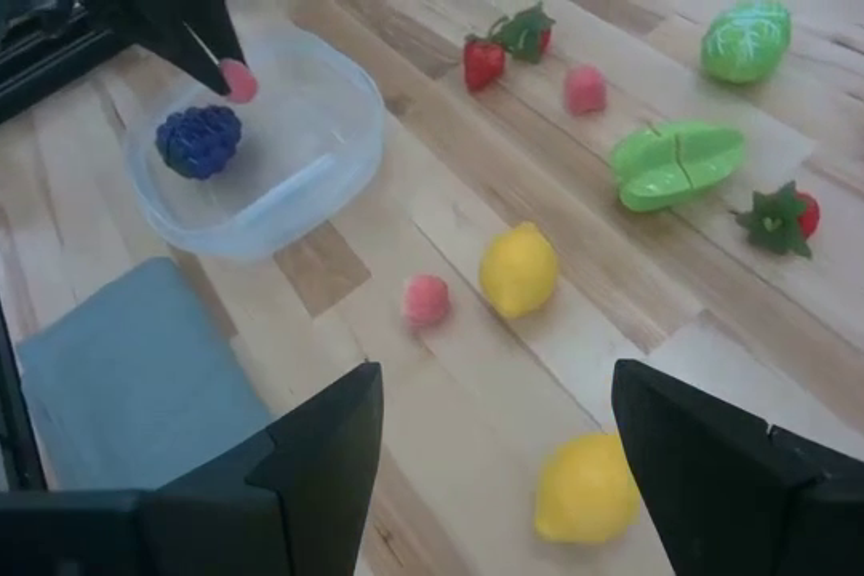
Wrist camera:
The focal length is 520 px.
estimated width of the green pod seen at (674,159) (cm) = 4.6
